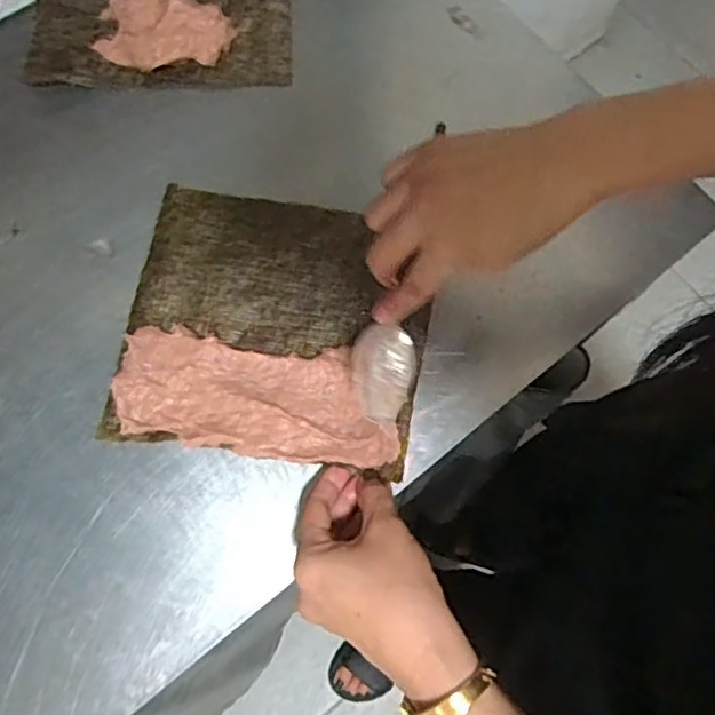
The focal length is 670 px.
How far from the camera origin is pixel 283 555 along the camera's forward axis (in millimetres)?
429

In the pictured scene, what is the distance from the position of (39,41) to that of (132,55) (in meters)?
0.075

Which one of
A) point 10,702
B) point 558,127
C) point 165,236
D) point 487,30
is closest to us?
point 558,127

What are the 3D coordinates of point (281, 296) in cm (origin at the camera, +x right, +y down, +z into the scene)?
(-5.2, -4.3, 46.7)

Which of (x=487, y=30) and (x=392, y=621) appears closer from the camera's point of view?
(x=392, y=621)

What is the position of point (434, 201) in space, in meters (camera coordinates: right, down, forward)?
(0.038, -0.077, 0.328)

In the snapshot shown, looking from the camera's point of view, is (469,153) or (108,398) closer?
(469,153)

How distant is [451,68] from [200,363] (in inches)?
12.00

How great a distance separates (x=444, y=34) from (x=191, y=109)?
8.34 inches

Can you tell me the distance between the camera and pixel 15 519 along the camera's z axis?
1.405 ft

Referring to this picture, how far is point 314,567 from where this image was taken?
1.193 ft

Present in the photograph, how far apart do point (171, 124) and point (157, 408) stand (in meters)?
0.222

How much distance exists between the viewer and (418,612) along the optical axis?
0.334 metres

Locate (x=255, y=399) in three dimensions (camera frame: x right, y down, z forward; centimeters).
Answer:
(-6.5, 2.6, 43.5)

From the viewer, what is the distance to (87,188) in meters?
0.488

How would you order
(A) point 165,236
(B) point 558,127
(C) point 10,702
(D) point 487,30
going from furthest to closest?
(D) point 487,30 > (A) point 165,236 > (C) point 10,702 > (B) point 558,127

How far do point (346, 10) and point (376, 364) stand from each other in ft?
1.022

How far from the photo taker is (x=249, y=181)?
19.41 inches

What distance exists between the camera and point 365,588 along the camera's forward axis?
1.121 ft

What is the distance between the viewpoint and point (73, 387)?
449 millimetres

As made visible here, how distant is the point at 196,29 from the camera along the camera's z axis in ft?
1.648

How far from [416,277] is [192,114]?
0.879 ft
